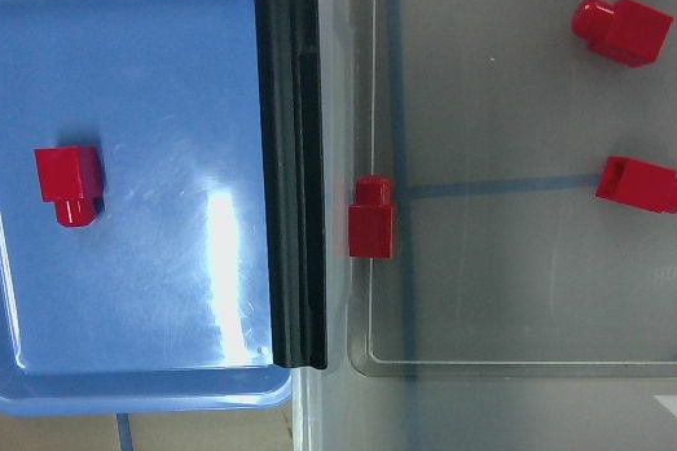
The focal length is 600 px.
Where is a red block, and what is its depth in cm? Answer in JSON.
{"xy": [625, 30], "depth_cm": 39.9}
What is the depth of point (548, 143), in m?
0.45
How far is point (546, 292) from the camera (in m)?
0.47
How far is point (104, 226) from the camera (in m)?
0.47
